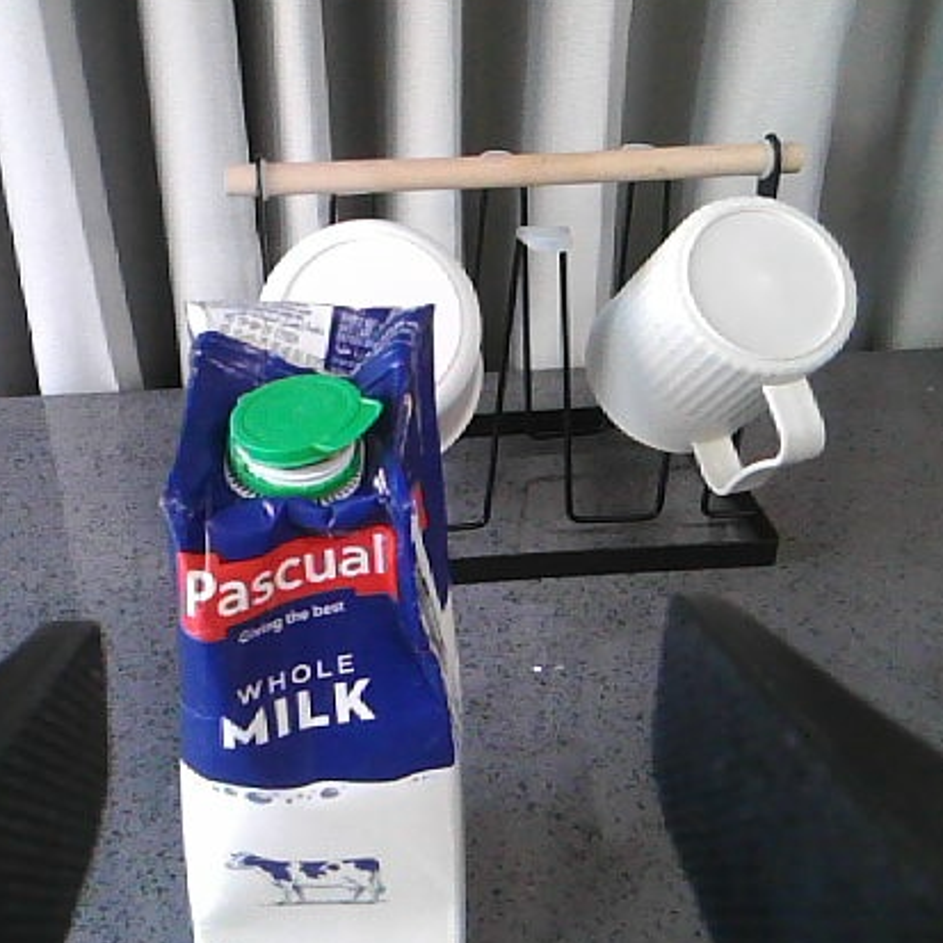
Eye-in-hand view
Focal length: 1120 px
(1) How far should the jaws open to grab the cup at (743,302)?
Solution: 4.4 in
(2) Checking: how far is the green cap from my camera right now?
Solution: 9.6 in
